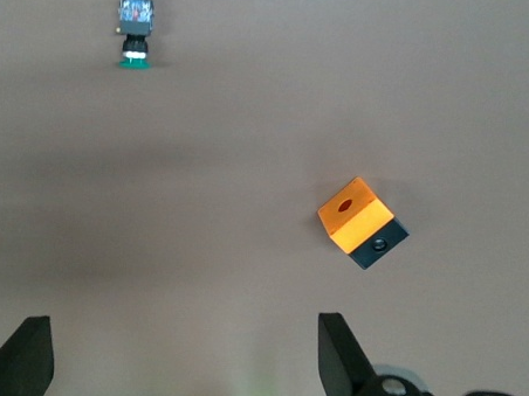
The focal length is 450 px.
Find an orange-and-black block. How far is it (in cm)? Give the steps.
Pixel: (359, 224)
Edges: (336, 195), (385, 253)
Apparent size = sqrt((385 - 336)^2 + (253 - 195)^2) = 76 px
Physical size: about 9.3 cm
Depth = focal length * physical size / apparent size = 450 * 9.3 / 76 = 55.1 cm
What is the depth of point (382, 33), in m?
0.533
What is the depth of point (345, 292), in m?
0.646
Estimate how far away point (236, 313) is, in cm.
65.9
